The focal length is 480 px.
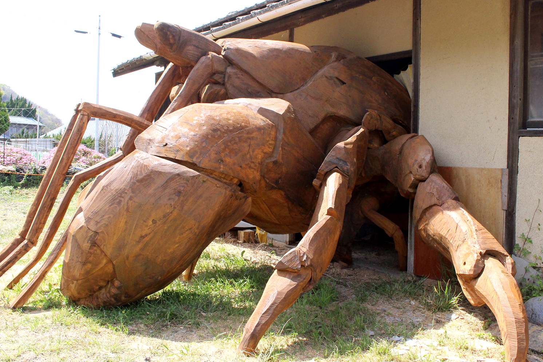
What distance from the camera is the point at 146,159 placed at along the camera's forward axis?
10.7 feet

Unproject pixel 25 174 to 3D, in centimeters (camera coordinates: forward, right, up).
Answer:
(1326, -656, 17)

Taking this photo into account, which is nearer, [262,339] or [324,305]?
[262,339]

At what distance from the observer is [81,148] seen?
15120mm

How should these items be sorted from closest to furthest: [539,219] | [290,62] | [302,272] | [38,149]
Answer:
[302,272], [539,219], [290,62], [38,149]

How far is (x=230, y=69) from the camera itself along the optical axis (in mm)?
4233

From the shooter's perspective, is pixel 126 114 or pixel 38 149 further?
pixel 38 149

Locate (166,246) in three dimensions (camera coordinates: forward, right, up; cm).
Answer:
(330, -70, -43)

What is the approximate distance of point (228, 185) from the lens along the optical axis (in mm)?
3413

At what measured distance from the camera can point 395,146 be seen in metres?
4.07

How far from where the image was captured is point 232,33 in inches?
262

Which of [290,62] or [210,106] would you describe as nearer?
[210,106]

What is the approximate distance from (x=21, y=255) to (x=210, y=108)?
5.74 ft

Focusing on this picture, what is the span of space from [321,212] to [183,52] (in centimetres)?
199

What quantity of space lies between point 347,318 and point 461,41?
2.55 metres

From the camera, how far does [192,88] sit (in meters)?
4.08

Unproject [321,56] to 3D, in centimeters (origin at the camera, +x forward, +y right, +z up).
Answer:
(451, 48, 118)

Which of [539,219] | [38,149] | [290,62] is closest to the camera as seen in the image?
[539,219]

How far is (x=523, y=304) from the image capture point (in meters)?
2.74

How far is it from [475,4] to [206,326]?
11.2 ft

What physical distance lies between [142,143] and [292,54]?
5.68 feet

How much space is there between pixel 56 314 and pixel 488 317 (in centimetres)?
309

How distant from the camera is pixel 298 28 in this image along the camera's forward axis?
6115 millimetres
